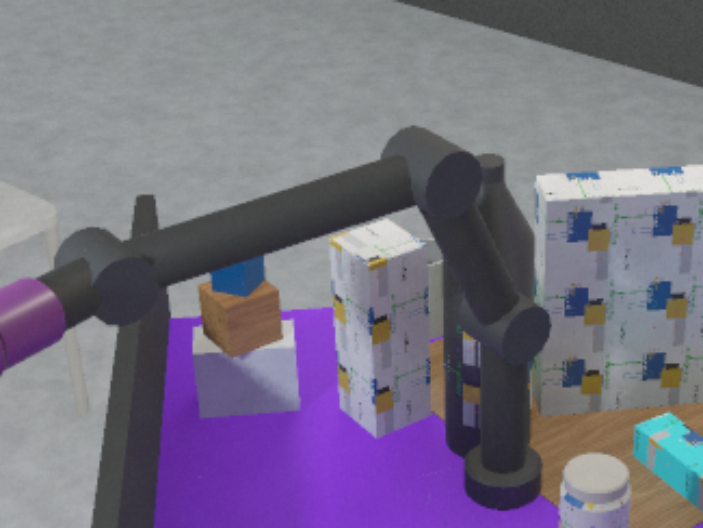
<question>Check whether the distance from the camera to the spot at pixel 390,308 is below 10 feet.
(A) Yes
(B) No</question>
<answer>(A) Yes</answer>
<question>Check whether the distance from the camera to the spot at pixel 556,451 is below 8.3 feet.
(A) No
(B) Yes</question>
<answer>(B) Yes</answer>
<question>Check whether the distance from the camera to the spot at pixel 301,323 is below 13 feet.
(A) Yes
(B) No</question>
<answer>(A) Yes</answer>
